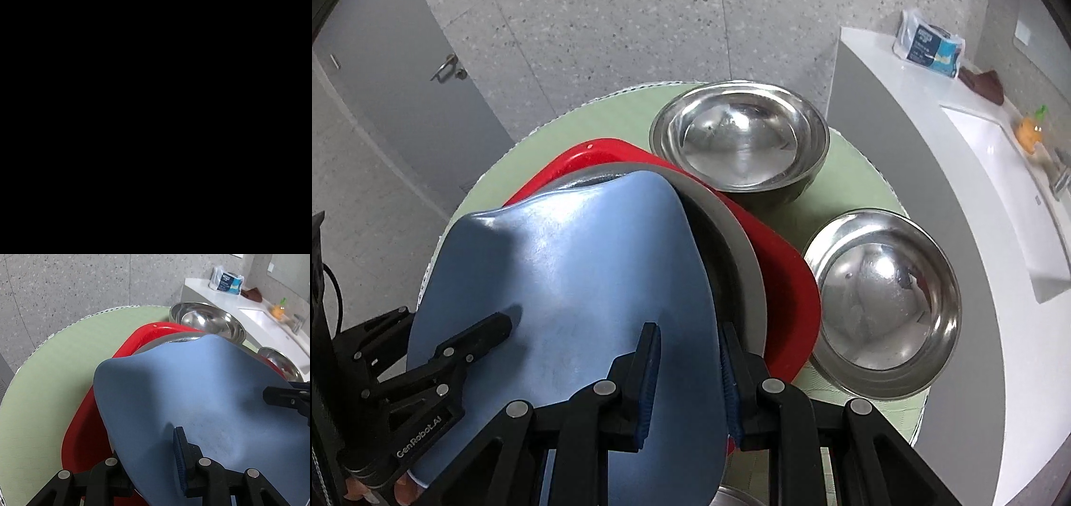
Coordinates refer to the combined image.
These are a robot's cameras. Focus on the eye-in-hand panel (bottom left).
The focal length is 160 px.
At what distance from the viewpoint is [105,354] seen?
0.318 metres

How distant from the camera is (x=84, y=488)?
6.1 centimetres

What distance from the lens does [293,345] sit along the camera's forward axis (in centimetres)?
59.4

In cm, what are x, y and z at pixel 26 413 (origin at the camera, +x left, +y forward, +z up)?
(22.9, 21.9, -5.5)

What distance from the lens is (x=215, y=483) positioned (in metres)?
0.056

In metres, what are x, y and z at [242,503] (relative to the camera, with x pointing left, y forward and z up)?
(-0.041, 0.050, -0.056)

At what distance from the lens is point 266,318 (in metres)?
0.706

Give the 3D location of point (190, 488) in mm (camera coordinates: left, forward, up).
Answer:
(-17, 62, -50)

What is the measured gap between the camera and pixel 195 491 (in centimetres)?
6.2

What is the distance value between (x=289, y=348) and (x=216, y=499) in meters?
0.818

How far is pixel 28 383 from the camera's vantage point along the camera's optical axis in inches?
10.15

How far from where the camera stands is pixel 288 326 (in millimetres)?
724

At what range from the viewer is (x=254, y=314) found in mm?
696

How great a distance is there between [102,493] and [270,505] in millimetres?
74
